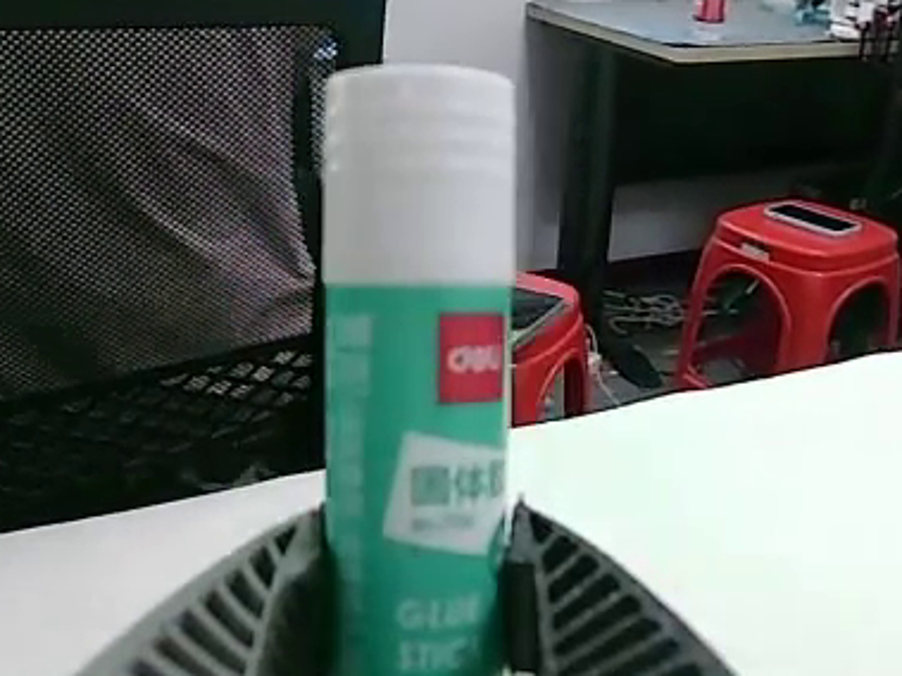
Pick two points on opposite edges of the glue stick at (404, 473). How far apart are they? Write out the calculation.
Actual size ≈ 2.0 cm
Edges: (327, 473), (503, 473)
Size in pixels = 503 − 327 = 176 px
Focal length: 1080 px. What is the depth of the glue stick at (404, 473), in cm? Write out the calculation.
Distance = focal length × actual size ÷ size in pixels = 1080 × 2.0 ÷ 176 = 12.3 cm
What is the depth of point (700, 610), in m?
0.463
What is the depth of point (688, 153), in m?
2.349
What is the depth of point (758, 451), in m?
0.585
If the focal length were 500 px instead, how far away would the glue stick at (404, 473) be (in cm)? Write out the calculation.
Distance = focal length × actual size ÷ size in pixels = 500 × 2.0 ÷ 176 = 5.7 cm
